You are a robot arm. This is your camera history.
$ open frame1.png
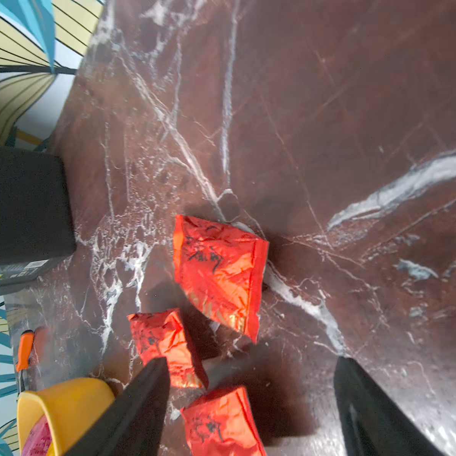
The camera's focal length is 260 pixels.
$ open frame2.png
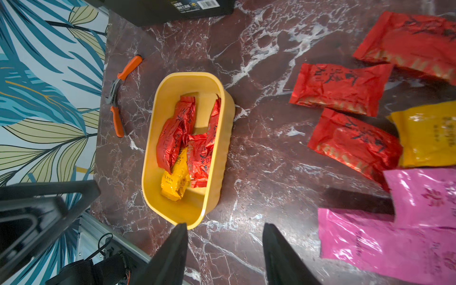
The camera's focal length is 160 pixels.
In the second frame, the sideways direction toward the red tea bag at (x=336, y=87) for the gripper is right.
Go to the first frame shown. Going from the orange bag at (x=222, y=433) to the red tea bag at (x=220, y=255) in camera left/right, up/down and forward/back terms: 0.001 meters left, 0.104 meters up and 0.005 meters back.
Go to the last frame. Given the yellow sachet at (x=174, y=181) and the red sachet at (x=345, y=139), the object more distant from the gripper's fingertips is the yellow sachet.
